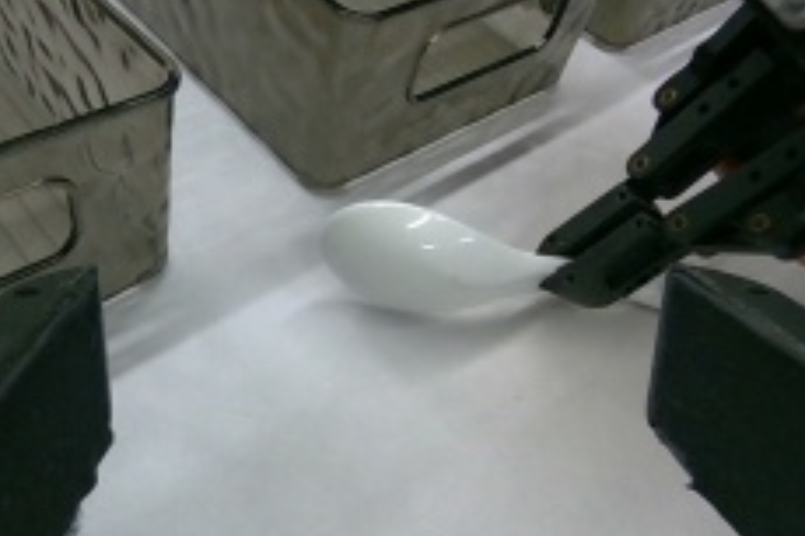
the spoon max extent: 7 cm.
